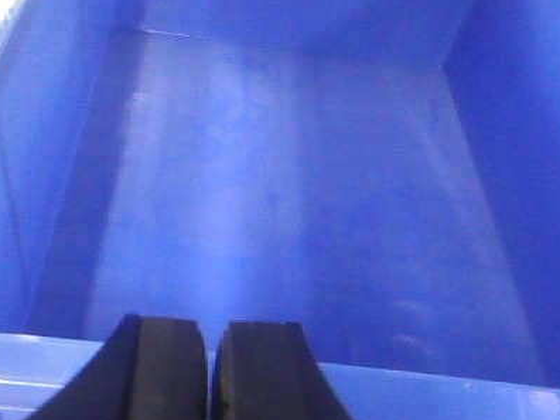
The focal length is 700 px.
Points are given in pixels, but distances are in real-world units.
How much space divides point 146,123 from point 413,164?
211 millimetres

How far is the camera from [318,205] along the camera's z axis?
0.508m

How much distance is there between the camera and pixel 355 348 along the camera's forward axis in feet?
1.402

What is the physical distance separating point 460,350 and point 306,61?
0.998ft

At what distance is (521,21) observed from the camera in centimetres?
53.0

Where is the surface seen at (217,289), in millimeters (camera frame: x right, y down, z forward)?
(-39, 50, 437)

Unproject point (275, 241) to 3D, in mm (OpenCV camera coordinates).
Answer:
(-3, 21, 476)

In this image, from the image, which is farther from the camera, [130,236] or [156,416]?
[130,236]

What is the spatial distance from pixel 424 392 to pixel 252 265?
247 mm

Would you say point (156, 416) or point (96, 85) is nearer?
point (156, 416)

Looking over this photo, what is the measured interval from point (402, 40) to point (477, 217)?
0.197 meters

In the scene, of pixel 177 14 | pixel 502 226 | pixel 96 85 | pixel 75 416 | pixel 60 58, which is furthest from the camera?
pixel 177 14

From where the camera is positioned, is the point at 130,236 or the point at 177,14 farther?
the point at 177,14

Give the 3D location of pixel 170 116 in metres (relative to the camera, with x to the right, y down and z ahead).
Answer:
(-0.087, -0.074, 0.549)

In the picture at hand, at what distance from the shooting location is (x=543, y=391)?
0.227 metres

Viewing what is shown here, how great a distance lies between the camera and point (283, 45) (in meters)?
0.640

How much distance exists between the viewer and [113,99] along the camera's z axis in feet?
1.807

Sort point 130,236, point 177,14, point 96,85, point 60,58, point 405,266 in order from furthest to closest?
1. point 177,14
2. point 96,85
3. point 405,266
4. point 130,236
5. point 60,58

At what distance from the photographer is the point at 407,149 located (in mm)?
573

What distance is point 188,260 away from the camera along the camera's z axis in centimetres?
44.8

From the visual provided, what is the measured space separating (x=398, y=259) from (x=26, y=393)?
32.8 cm

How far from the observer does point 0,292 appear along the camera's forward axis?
1.076 ft

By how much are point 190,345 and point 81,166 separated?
0.405 metres
